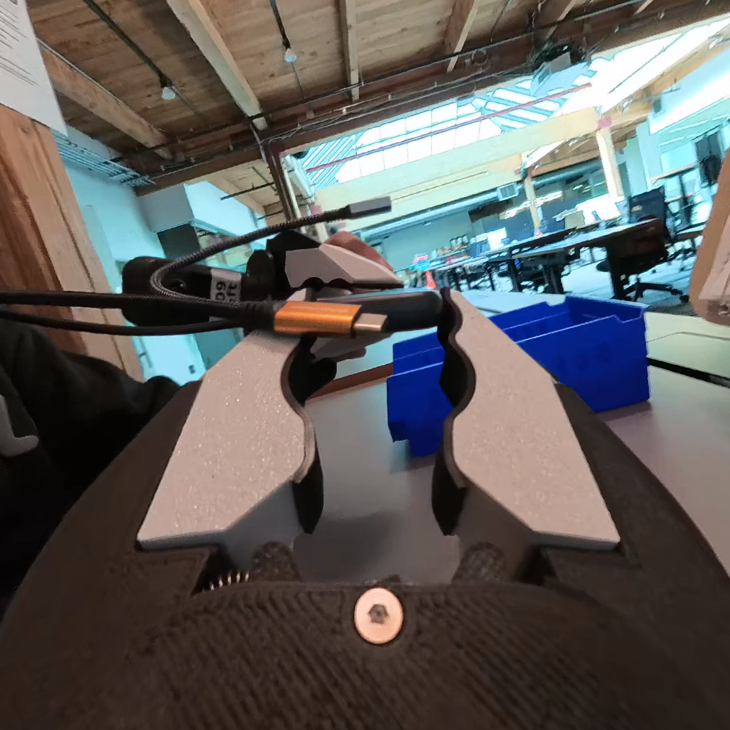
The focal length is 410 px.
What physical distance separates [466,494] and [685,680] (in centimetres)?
3.3

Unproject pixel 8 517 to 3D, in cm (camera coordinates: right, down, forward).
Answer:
(-29.4, 12.3, 36.3)

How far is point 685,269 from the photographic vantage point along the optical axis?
450.5cm

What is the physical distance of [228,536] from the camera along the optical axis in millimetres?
66

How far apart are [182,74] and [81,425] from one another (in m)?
4.787

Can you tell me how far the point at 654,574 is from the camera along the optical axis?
0.059 meters

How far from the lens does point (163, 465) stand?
2.97 inches

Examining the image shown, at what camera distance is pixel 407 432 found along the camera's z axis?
0.467m

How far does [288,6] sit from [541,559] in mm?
4654

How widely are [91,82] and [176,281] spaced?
191.21 inches

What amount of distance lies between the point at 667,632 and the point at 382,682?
0.037m

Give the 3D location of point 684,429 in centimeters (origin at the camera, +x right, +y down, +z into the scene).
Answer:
(28.9, 5.6, 36.6)

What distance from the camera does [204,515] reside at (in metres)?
0.068

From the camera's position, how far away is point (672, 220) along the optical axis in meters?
3.828

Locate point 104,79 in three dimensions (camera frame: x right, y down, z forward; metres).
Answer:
(-2.427, -2.683, 3.684)

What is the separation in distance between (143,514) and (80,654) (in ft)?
0.060

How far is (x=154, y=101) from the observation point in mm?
4210

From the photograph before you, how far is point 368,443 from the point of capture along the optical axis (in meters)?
0.563
